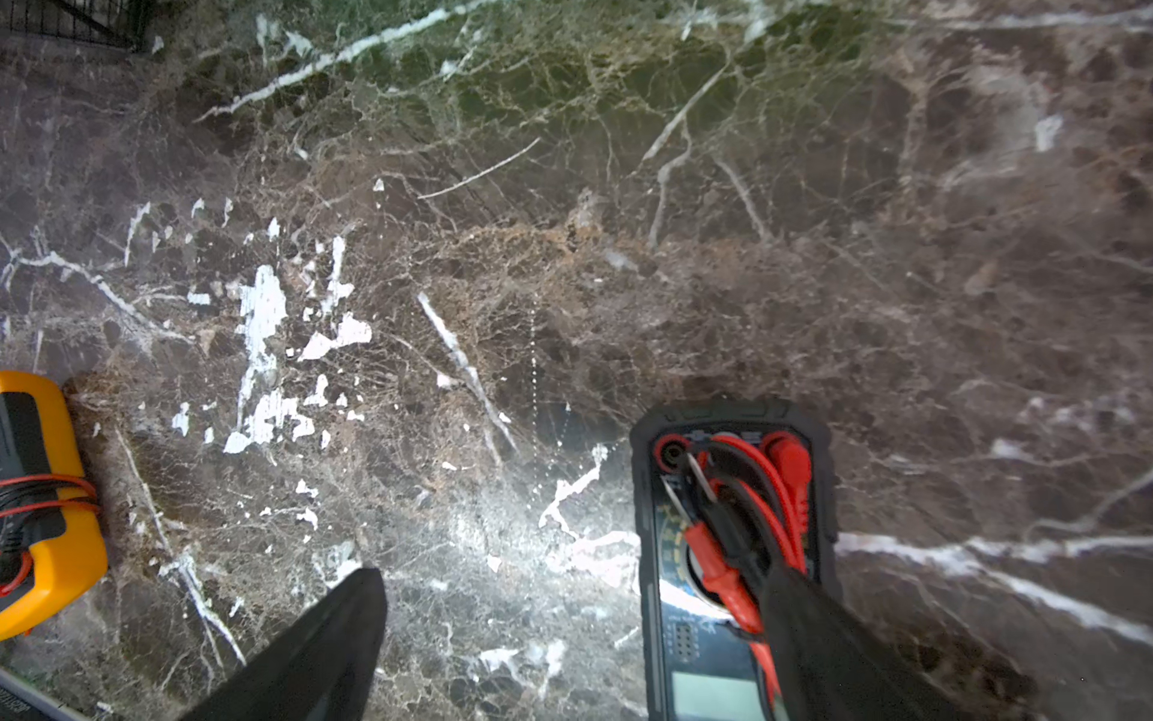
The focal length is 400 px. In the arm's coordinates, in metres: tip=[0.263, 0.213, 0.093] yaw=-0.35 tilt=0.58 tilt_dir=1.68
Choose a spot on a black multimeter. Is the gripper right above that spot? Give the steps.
Black multimeter: at (706, 679)
Spot straight below the gripper: (626, 498)
Error right in the picture ≈ 0.032 m
Error up in the picture ≈ -0.049 m
Picture right, in the arm's axes = (cos(yaw), sin(yaw)) = (cos(-0.35), sin(-0.35)) = (0.939, -0.343)
Picture up, in the arm's axes = (-sin(yaw), cos(yaw)) = (0.343, 0.939)
Move = error right × picture right + error up × picture up = 0.032 × (0.939, -0.343) + (-0.049) × (0.343, 0.939) = (0.013, -0.057) m
Target = tip + move = (0.263, 0.213) + (0.013, -0.057) = (0.276, 0.156) m
Length of the move = √(0.013² + (-0.057)²) = 0.058 m
Lined up (within 0.02 m)? 0.058 ≥ 0.02, so no
